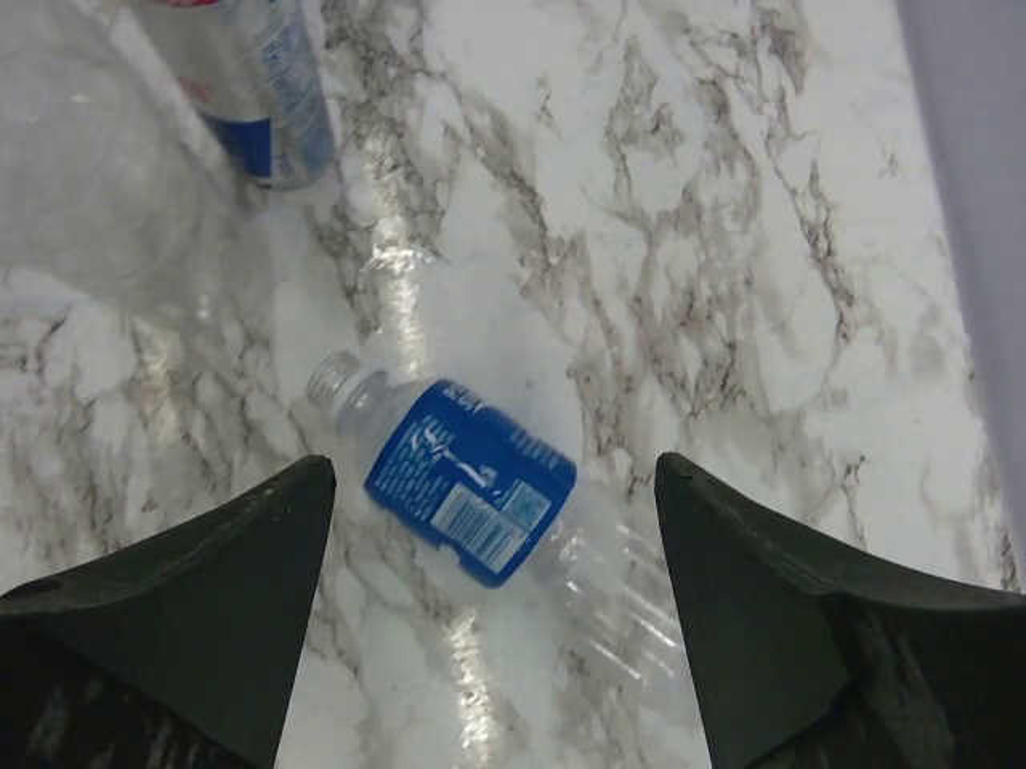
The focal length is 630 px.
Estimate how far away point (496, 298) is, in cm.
31.1
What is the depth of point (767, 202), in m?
0.340
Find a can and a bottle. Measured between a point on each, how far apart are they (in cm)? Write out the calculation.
Can: pixel (241, 55), depth: about 20.3 cm
Bottle: pixel (468, 479), depth: about 24.4 cm
Offset across the image: about 16.1 cm
Depth offset = 24.4 - 20.3 = 4.1 cm
Distance = sqrt(offset across the image^2 + depth offset^2) = sqrt(16.1^2 + 4.1^2) = 16.6 cm
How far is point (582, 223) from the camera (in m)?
0.322
